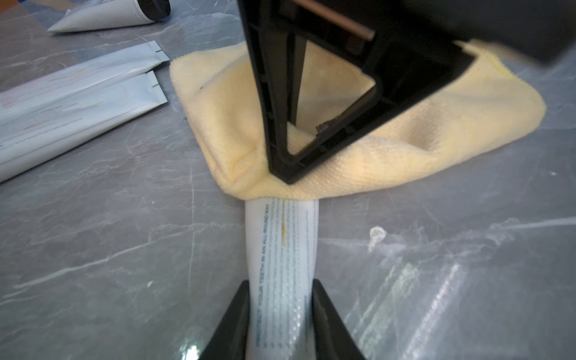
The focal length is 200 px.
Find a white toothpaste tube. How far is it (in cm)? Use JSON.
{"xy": [81, 109], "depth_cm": 15.8}
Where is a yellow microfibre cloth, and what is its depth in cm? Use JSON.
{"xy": [489, 108], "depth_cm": 11.1}
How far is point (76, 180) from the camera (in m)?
0.148
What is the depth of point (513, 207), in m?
0.108
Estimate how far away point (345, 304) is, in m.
0.098
